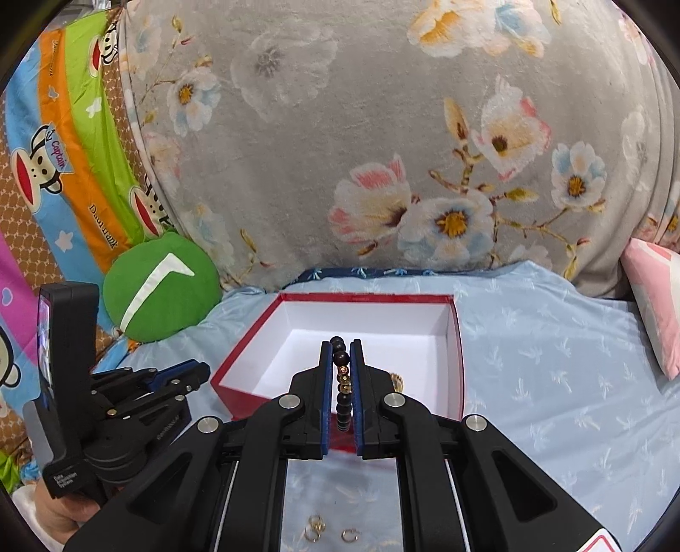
Is point 159,374 nearer the camera than point 464,360 is?
Options: No | Yes
Yes
Is point 319,208 located more distant from the camera compared to point 506,331?
Options: Yes | No
Yes
For this image, determine the depth of point 560,253.
Options: 260 millimetres | 461 millimetres | 818 millimetres | 1451 millimetres
461 millimetres
Is it the case that point 493,457 lies farther from the camera than point 546,144?
Options: Yes | No
No
Using depth, how far is point 506,331 from point 319,208?
Options: 938 millimetres | 104 millimetres | 217 millimetres | 451 millimetres
451 millimetres
Between point 493,457 and point 546,144, what's the distance?
Options: 100 millimetres | 177 millimetres | 555 millimetres | 314 millimetres
555 millimetres
